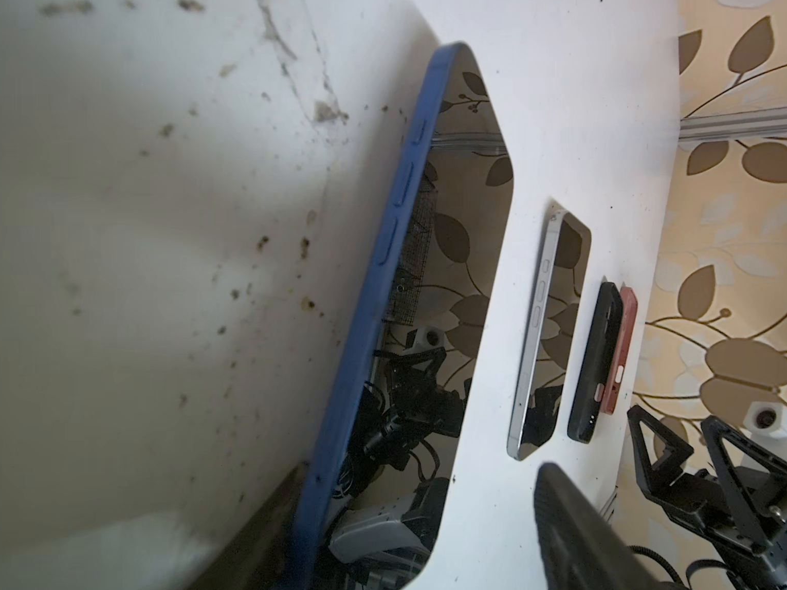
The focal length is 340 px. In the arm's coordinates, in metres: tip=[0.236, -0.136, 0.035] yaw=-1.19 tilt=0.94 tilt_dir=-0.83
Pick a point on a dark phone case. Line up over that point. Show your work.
Dark phone case: pixel (599, 335)
Spot straight below the gripper: (373, 456)
Gap right in the image ≈ 0.293 m
Gap up in the image ≈ -0.034 m (measured in the arm's xy plane; from this camera angle, the point appears above the landing spot)
Image right, in the arm's axes = (cos(yaw), sin(yaw)) = (cos(-1.19), sin(-1.19)) = (0.372, -0.928)
Image up, in the arm's axes = (-sin(yaw), cos(yaw)) = (0.928, 0.372)
Move = gap right × image right + gap up × image up = 0.293 × (0.372, -0.928) + (-0.034) × (0.928, 0.372) = (0.077, -0.285) m
Target = tip + move = (0.236, -0.136) + (0.077, -0.285) = (0.313, -0.421) m
Length of the move = √(0.077² + (-0.285)²) = 0.295 m
Lined up before moving (within 0.02 m)? 0.295 ≥ 0.02, so no
